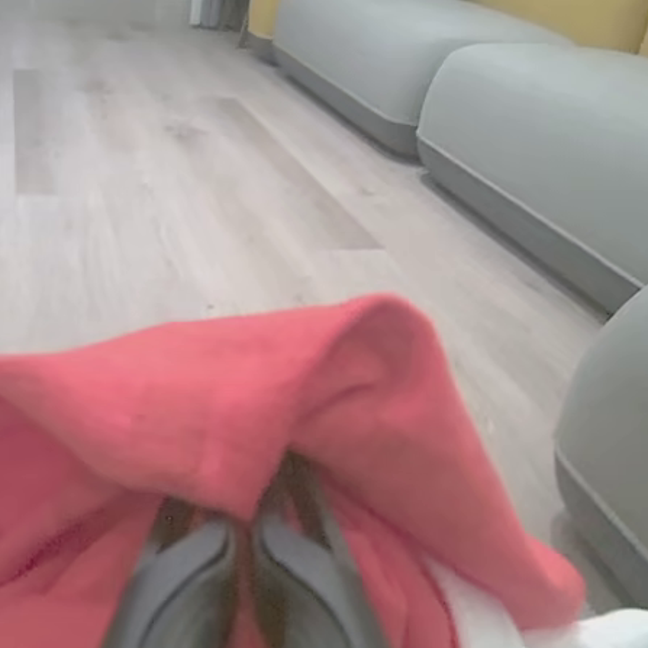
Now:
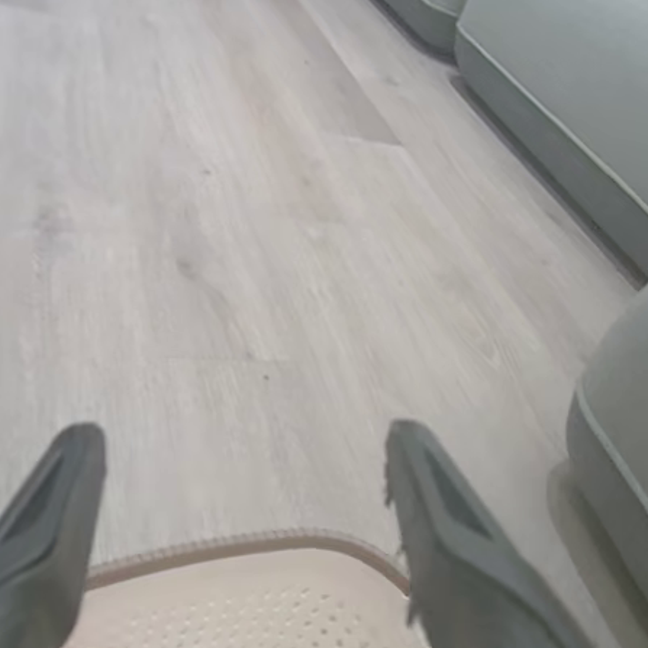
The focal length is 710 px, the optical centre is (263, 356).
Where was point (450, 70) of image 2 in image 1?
[419, 170]
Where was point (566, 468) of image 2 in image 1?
[565, 516]
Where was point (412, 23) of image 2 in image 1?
[378, 136]
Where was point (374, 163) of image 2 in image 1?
[360, 269]
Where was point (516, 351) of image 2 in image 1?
[510, 415]
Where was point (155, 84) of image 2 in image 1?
[158, 237]
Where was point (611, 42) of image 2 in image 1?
[549, 128]
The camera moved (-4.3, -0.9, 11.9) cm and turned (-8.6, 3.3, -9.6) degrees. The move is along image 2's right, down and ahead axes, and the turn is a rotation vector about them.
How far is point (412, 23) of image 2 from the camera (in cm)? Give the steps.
Match in image 1: (378, 136)
Lens distortion: small
Corrected for the turn = (378, 136) rotated by (8.6, -3.3, 9.6) degrees = (388, 36)
Parallax in x = 388 - 412 = -24 px
Pixels from centre = 388 - 263 = 125 px
Depth = (focal length × move right - pixels from centre × move ahead) / parallax = (710 × (-4.3) - 125 × 11.9) / (-24) = (-3053 - 1487.5) / (-24) = -4540.5 / (-24) = 189.2 cm
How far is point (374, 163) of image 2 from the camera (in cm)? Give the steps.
Match in image 1: (360, 269)
Lens distortion: small
Corrected for the turn = (360, 269) rotated by (8.6, -3.3, 9.6) degrees = (343, 174)
Parallax in x = 343 - 374 = -31 px
Pixels from centre = 343 - 263 = 80 px
Depth = (focal length × move right - pixels from centre × move ahead) / parallax = (710 × (-4.3) - 80 × 11.9) / (-31) = (-3053 - 952) / (-31) = -4005 / (-31) = 129.2 cm
